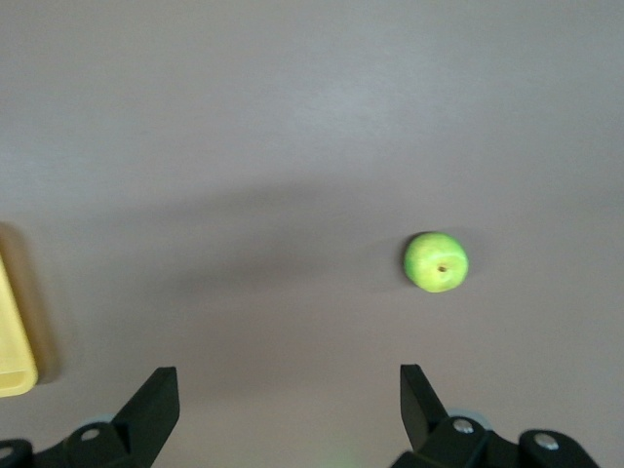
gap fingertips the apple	14.7 inches.
